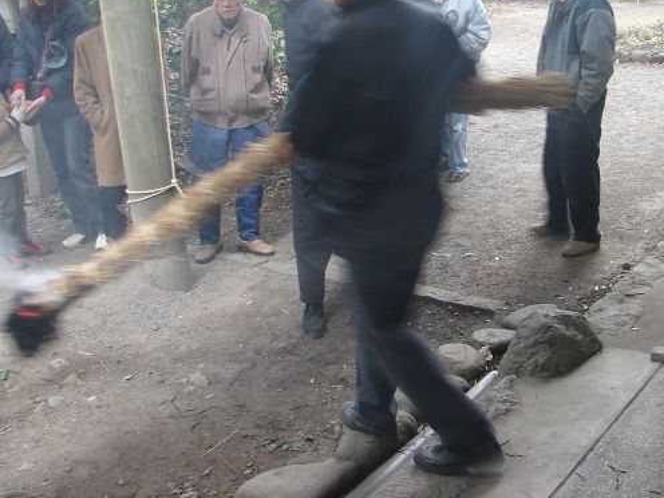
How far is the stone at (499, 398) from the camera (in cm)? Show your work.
Edges: (516, 379), (483, 411)
Real size ~ 18.9 cm
Size in pixels = sqrt((516 - 483)**2 + (411 - 379)**2) = 46 px
Focal length ~ 870 px
Depth = focal length * real size / size in pixels = 870 * 18.9 / 46 = 357.5 cm
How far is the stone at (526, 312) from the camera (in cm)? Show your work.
Edges: (502, 326), (550, 303)
Real size ~ 28.1 cm
Size in pixels = sqrt((550 - 502)**2 + (326 - 303)**2) = 53 px
Depth = focal length * real size / size in pixels = 870 * 28.1 / 53 = 461.3 cm
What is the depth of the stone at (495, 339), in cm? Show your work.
Edges: (470, 336), (510, 342)
Real size ~ 20.5 cm
Size in pixels = sqrt((510 - 470)**2 + (342 - 336)**2) = 40 px
Depth = focal length * real size / size in pixels = 870 * 20.5 / 40 = 445.9 cm
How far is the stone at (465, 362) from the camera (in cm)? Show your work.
Edges: (436, 350), (486, 370)
Real size ~ 25.1 cm
Size in pixels = sqrt((486 - 436)**2 + (370 - 350)**2) = 54 px
Depth = focal length * real size / size in pixels = 870 * 25.1 / 54 = 404.4 cm
